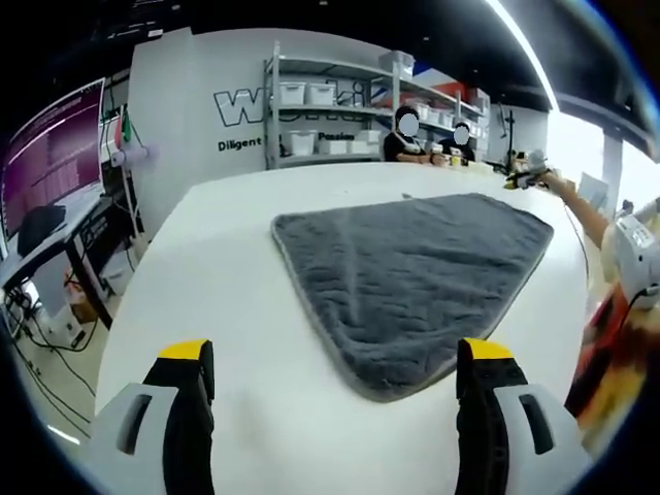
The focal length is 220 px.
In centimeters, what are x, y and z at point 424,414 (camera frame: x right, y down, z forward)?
(5.9, 10.8, 10.3)

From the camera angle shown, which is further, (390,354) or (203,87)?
(203,87)

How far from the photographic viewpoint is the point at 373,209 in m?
0.43

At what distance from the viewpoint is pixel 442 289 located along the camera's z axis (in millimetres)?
207

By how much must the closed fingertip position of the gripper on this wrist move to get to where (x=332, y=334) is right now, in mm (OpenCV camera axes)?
(1, 16, 34)

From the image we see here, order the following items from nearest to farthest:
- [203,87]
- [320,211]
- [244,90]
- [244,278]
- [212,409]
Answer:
[212,409], [244,278], [320,211], [203,87], [244,90]

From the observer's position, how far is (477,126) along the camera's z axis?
315.6 centimetres

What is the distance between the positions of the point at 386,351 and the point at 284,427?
8.8cm

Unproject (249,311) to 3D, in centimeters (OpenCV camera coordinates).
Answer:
(-8.1, 6.1, 19.1)

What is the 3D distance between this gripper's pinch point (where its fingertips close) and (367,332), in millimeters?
49

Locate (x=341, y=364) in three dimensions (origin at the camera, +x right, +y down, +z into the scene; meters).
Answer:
(0.005, 0.081, 0.137)

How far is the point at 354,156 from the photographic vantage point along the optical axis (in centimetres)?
235.3

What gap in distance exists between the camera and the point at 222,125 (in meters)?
2.02

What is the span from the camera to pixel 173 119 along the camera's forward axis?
162.7 cm

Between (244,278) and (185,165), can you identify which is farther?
(185,165)

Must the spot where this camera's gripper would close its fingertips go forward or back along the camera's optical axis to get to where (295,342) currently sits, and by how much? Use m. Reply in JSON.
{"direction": "forward", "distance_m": 0.039}

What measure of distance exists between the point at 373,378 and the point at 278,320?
0.10 meters

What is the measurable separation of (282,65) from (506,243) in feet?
8.40

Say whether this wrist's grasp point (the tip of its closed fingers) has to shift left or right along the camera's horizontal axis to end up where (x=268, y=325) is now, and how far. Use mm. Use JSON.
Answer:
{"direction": "left", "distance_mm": 55}

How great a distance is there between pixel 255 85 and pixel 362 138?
4.993 feet

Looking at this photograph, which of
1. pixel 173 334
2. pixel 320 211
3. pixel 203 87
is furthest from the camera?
pixel 203 87

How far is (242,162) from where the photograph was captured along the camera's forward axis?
7.715 ft

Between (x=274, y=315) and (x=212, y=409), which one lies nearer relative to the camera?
(x=212, y=409)

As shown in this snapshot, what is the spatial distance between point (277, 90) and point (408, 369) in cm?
223.5

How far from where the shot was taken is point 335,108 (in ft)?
6.46

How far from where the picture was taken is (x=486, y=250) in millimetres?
285

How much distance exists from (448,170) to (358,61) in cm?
259.8
